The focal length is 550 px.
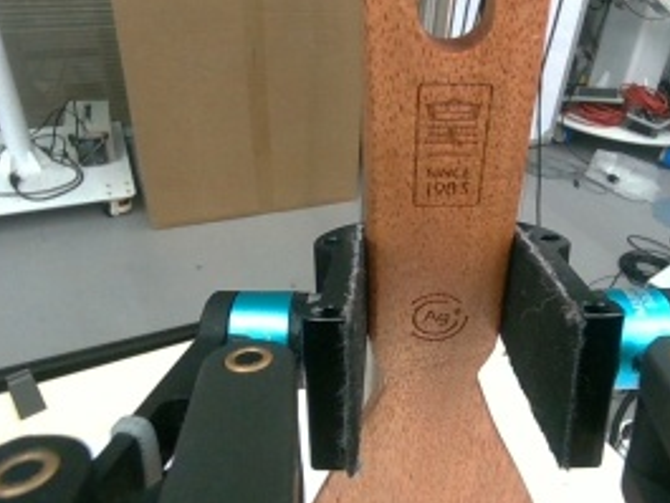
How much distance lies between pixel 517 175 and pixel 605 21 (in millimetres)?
2987

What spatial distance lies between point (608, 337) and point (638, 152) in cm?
284.9

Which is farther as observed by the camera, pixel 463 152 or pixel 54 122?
pixel 54 122

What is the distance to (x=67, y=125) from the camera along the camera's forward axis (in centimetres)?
208.1

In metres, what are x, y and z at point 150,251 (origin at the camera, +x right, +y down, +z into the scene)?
(-0.564, 0.000, 1.743)

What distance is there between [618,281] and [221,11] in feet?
4.80

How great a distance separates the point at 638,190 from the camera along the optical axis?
2218 mm

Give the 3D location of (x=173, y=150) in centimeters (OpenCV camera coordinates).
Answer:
(-49.4, -31.2, 173.4)

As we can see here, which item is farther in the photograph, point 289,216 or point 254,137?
point 289,216

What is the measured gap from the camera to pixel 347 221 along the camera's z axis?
6.327 ft

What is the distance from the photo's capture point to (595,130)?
242.3cm

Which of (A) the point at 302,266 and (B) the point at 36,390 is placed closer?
(B) the point at 36,390

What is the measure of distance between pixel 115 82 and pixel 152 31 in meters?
0.85

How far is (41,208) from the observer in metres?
1.79

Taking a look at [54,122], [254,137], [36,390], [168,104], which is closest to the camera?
[36,390]

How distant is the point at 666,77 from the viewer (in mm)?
2814

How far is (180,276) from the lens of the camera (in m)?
1.65

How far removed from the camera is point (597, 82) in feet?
8.69

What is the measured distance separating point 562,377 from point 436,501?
0.156 feet

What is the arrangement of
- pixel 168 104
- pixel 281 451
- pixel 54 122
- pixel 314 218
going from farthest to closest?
pixel 54 122
pixel 314 218
pixel 168 104
pixel 281 451

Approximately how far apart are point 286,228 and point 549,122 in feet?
4.01

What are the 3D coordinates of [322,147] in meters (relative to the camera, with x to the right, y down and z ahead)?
(-0.040, -0.355, 1.891)

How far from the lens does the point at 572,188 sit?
87.64 inches
